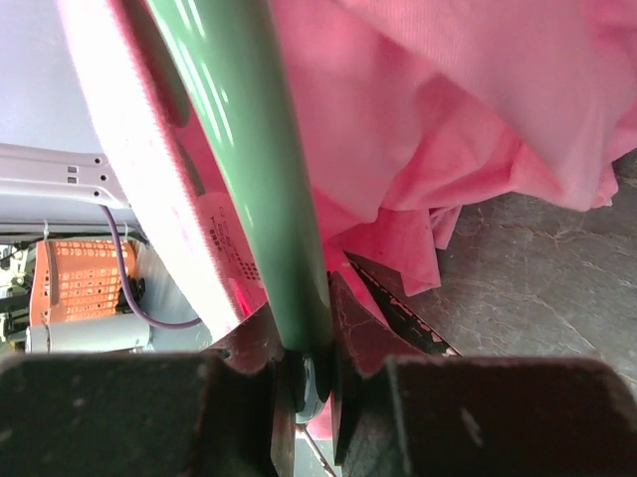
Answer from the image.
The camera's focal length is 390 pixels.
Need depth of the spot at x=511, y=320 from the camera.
281 mm
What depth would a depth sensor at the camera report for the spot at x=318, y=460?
430 mm
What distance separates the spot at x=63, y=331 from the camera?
705 mm
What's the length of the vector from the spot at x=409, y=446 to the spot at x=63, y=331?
839 mm
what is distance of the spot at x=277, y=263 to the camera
74 mm
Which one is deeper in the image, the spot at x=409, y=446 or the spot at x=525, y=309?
The spot at x=525, y=309
